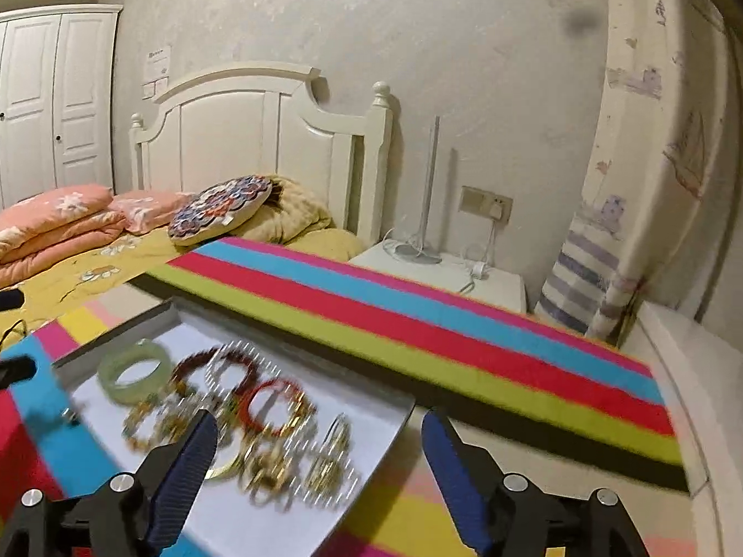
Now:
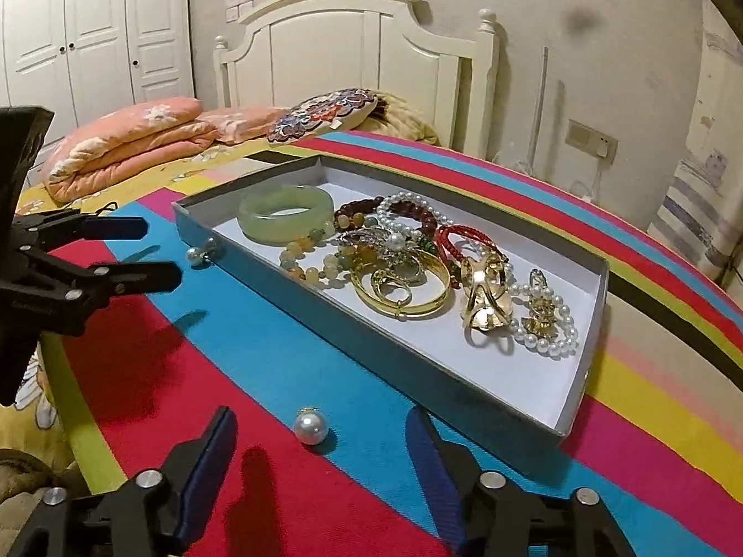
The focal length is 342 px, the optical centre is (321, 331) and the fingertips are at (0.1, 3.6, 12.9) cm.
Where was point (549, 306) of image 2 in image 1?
[330, 464]
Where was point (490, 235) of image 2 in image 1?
[306, 380]
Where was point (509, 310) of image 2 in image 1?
[290, 473]
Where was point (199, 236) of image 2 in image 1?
[66, 400]
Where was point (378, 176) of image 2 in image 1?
[219, 321]
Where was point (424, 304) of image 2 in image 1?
[222, 469]
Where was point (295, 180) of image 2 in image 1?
[151, 327]
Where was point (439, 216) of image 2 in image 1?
[262, 364]
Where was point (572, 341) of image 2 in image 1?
[351, 492]
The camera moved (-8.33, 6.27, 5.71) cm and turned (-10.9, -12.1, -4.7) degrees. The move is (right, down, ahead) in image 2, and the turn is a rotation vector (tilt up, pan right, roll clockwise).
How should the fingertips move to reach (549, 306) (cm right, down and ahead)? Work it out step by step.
In image 1: (330, 464)
Lens distortion: too large to triangulate
Estimated depth ~ 16.3 cm
Right of the camera ~ 13.1 cm
Down from the camera ~ -1.4 cm
Offset = (right, down, depth) - fingertips = (13.1, -1.4, 16.3) - (0.1, 3.6, 12.9) = (13.0, -5.0, 3.4) cm
Would closing now pinch that exact spot? no
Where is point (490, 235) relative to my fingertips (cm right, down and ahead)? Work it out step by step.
In image 1: (306, 380)
Lens distortion: too large to triangulate
Estimated depth ~ 23.5 cm
Right of the camera ~ 13.2 cm
Down from the camera ~ -7.4 cm
Offset = (right, down, depth) - fingertips = (13.2, -7.4, 23.5) - (0.1, 3.6, 12.9) = (13.1, -11.0, 10.6) cm
Would closing now pinch that exact spot? no
